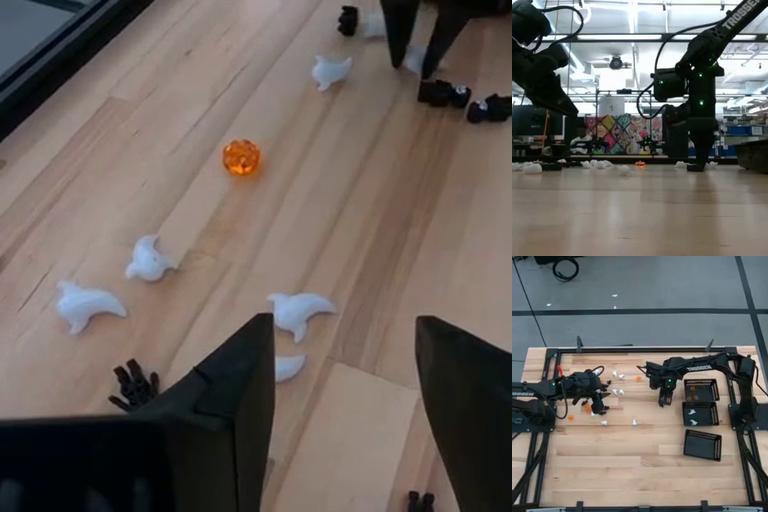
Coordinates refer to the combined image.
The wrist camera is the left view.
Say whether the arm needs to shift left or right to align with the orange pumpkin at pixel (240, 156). Horizontally, the orange pumpkin at pixel (240, 156) is offset from the gripper to the left.
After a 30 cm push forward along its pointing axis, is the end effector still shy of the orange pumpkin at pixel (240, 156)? no
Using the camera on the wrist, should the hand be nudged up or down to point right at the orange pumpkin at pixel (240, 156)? To face the orange pumpkin at pixel (240, 156) head-on, the arm should shift in its camera frame up.
